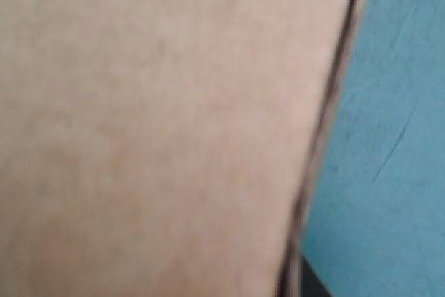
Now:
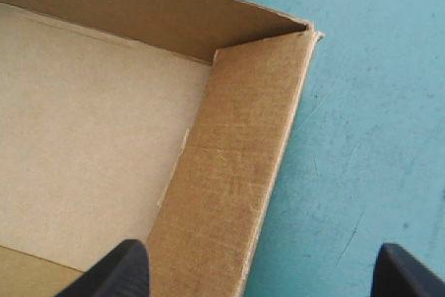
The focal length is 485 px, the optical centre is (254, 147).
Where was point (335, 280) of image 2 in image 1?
[370, 203]
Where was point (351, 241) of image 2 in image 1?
[397, 148]
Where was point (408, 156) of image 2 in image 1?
out of view
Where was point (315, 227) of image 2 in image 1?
[345, 128]
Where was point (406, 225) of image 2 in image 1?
out of view
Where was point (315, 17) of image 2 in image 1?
out of view
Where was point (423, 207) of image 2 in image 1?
out of view
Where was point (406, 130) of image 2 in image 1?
out of view
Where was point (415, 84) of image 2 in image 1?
out of view
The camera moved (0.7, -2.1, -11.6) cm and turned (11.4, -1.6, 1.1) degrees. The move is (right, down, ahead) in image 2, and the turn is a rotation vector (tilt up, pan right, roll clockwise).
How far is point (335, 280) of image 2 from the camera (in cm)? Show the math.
In image 1: (370, 203)
Lens distortion: small
Corrected for the turn = (370, 203) rotated by (-11.4, 1.6, -1.1) degrees = (392, 303)
Disparity in x = 392 - 335 = 57 px
Pixels from centre = 392 - 254 = 138 px
Depth = (focal length * move right - pixels from centre * move ahead) / disparity = (485 * 0.7 - 138 * (-11.6)) / 57 = (339.5 - (-1600.8)) / 57 = 1940.3 / 57 = 34.0 cm
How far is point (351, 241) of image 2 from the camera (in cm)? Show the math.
In image 1: (397, 148)
Lens distortion: small
Corrected for the turn = (397, 148) rotated by (-11.4, 1.6, -1.1) degrees = (416, 243)
Disparity in x = 416 - 351 = 65 px
Pixels from centre = 416 - 254 = 162 px
Depth = (focal length * move right - pixels from centre * move ahead) / disparity = (485 * 0.7 - 162 * (-11.6)) / 65 = (339.5 - (-1879.2)) / 65 = 2218.7 / 65 = 34.1 cm
